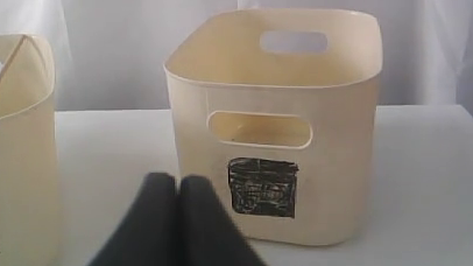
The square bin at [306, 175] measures 15.9 cm across.
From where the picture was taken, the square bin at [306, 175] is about 44.7 cm away.
